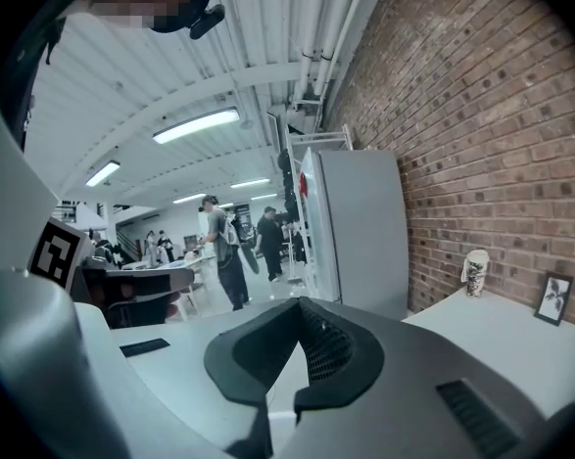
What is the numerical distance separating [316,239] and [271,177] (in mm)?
3423

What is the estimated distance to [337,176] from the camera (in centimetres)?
69.9

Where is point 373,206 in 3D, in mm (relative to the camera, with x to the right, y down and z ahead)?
(459, -120, 710)

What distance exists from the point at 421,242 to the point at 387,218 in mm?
280

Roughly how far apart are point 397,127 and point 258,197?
143.40 inches

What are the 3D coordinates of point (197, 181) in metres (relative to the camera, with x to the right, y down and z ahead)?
(-2.575, -1.344, 3.781)

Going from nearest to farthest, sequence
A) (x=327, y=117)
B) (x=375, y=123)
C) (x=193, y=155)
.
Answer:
1. (x=375, y=123)
2. (x=327, y=117)
3. (x=193, y=155)

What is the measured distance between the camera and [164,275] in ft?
0.44

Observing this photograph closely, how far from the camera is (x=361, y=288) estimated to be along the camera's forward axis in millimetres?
736

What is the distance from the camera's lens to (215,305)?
214.0 centimetres

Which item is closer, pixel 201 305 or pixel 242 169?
pixel 201 305

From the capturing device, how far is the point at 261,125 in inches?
87.32

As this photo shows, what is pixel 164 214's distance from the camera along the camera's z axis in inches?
151.61

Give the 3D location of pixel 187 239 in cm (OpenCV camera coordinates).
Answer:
(-285.5, 28.6, 383.3)

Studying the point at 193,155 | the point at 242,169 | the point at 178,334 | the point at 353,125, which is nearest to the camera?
the point at 353,125

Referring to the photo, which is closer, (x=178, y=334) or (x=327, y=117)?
(x=178, y=334)

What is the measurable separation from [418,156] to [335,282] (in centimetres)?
83.6

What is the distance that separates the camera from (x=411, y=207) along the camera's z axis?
725mm

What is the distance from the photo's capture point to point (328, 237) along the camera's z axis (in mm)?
717

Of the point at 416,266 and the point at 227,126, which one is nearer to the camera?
the point at 416,266

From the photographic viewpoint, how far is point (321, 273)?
932mm

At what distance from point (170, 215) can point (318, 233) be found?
4816 millimetres

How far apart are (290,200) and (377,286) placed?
36.95 inches
